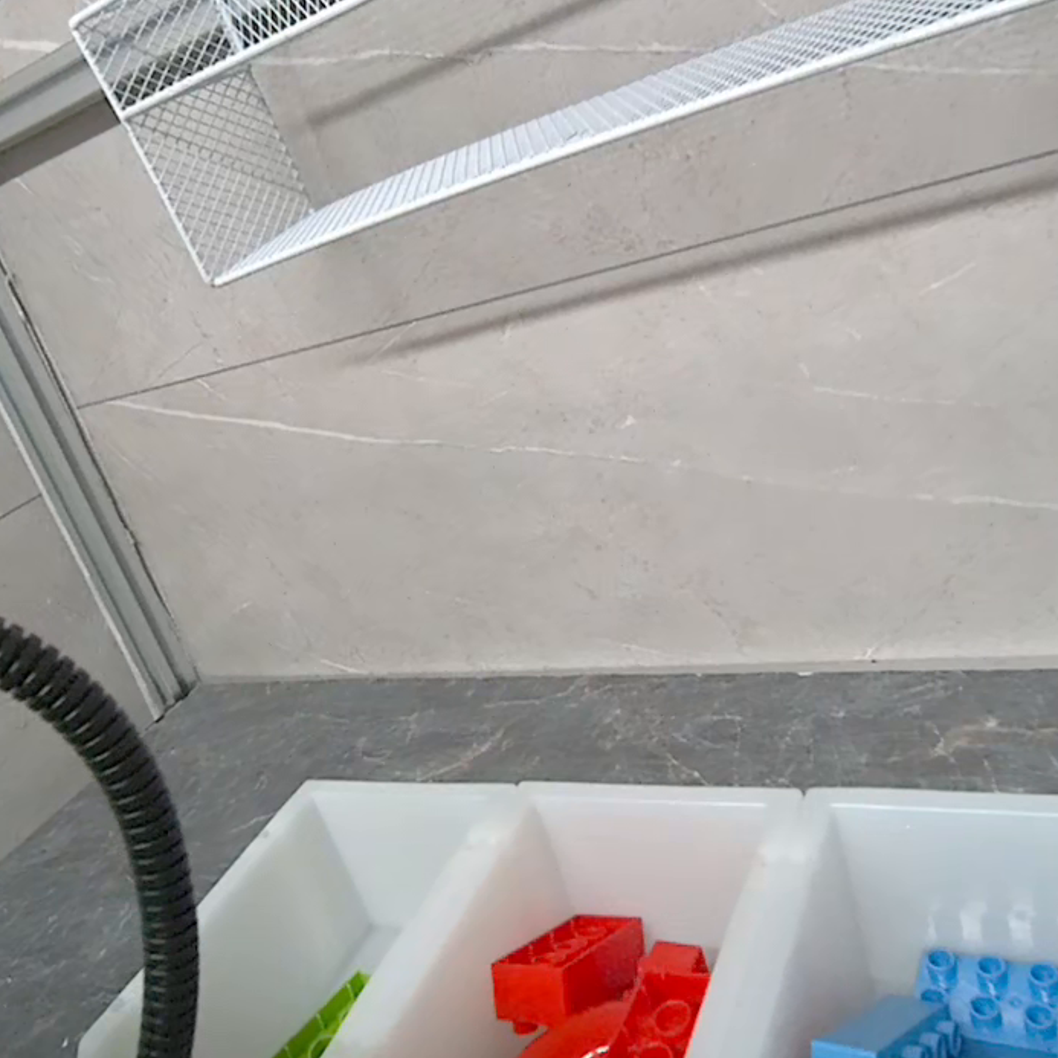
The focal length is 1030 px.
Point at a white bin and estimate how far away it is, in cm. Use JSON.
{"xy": [819, 890], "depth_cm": 33.0}
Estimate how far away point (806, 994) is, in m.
0.31
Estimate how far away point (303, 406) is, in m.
0.71
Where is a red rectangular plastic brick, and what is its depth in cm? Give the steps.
Position in the image: (574, 967)
Endpoints: (495, 1000), (642, 939)
Size in the image = sqrt((642 - 495)^2 + (1000 - 939)^2) = 159 px
Physical size: about 6.2 cm
Distance from the camera = focal length * physical size / size in the image = 1030 * 6.2 / 159 = 40.2 cm
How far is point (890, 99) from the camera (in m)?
0.46
